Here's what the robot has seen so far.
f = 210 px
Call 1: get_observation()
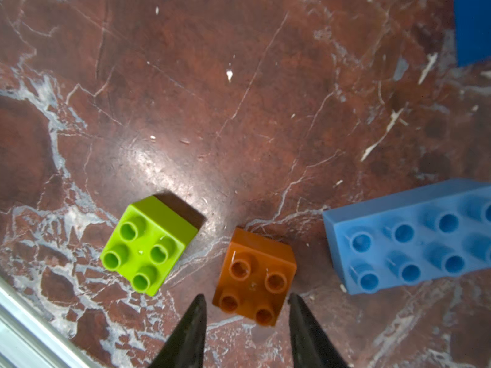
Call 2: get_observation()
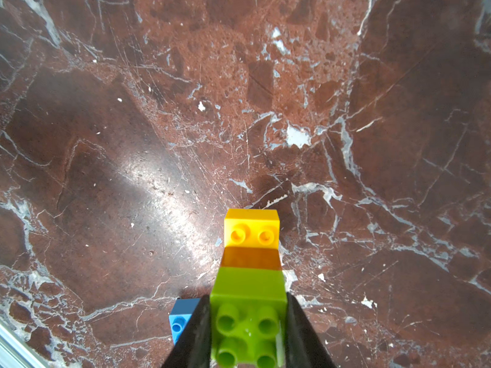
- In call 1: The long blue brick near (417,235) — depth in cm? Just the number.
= 8.4
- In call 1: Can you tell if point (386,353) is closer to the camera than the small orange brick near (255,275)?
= nope
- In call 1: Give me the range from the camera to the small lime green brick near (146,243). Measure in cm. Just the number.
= 9.6
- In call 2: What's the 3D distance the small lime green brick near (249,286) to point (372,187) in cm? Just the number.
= 13.5
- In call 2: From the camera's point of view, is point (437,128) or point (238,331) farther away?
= point (437,128)
